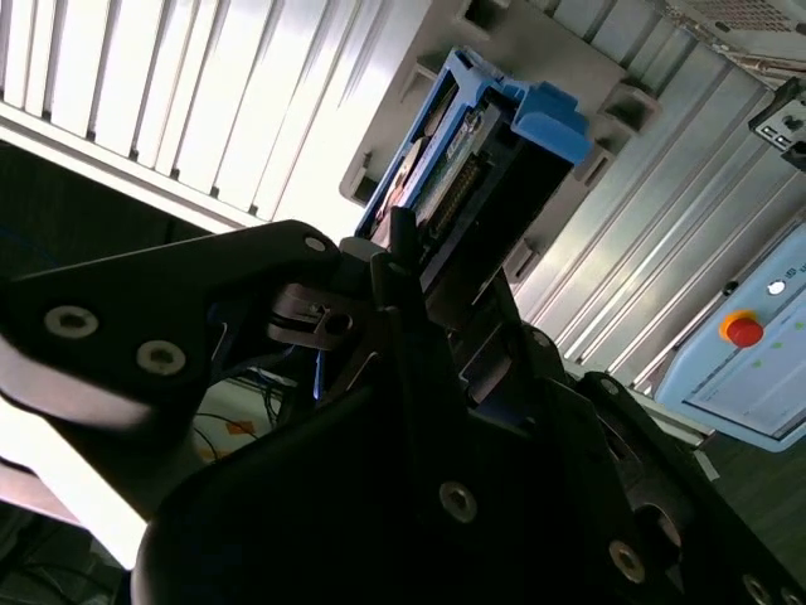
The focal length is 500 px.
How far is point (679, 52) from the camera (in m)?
0.41
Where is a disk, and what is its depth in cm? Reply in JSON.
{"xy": [484, 146], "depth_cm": 13.0}
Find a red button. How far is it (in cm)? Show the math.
Position in the image: (743, 330)
Edge pixels: (734, 321), (756, 343)
Apparent size = √((756 - 734)² + (343 - 321)²) = 31 px
Physical size ≈ 3.0 cm
Depth = focal length × physical size / apparent size = 500 × 3.0 / 31 = 48.4 cm
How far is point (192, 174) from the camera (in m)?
0.47
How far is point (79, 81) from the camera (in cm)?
43.3
